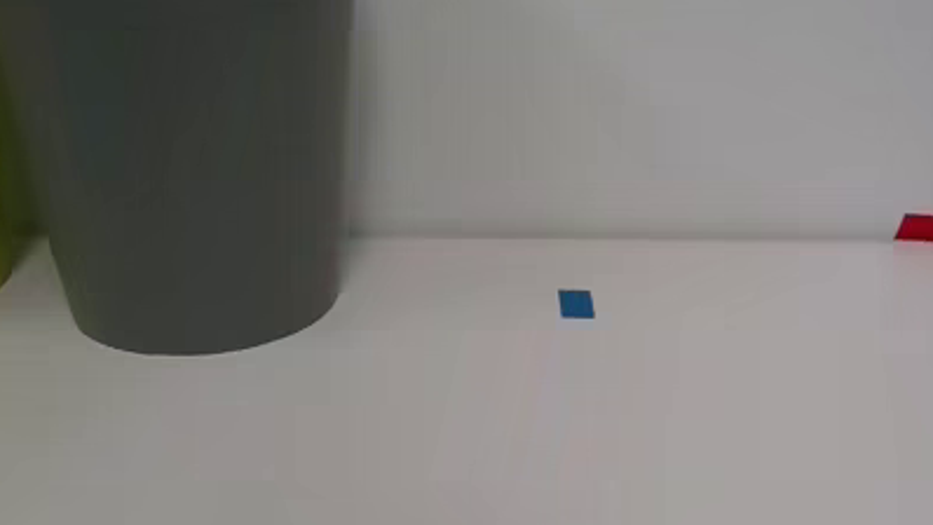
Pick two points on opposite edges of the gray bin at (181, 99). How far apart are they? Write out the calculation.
Real size ≈ 16.2 cm
Opposite edges: (17, 121), (345, 111)
Size in the image = sqrt((345 - 17)^2 + (121 - 111)^2) = 328 px
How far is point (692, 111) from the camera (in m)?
0.589
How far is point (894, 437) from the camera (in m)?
0.410
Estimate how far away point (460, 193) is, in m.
0.622
